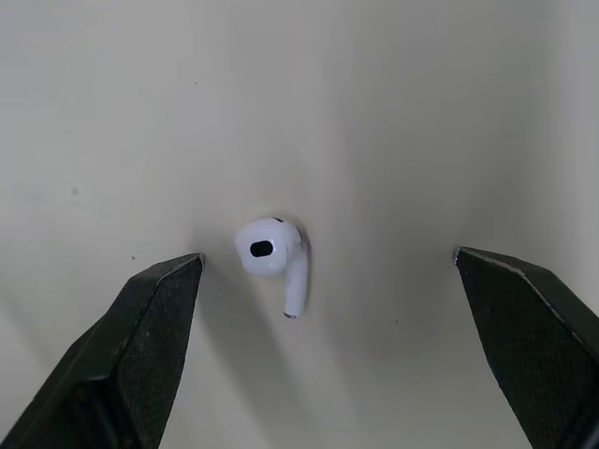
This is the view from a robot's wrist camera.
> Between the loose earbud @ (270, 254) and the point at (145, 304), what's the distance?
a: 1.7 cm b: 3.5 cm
b
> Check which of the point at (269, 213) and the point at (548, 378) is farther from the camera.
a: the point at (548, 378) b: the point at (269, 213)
b
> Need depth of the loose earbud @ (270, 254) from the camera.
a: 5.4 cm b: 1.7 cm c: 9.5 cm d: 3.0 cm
c
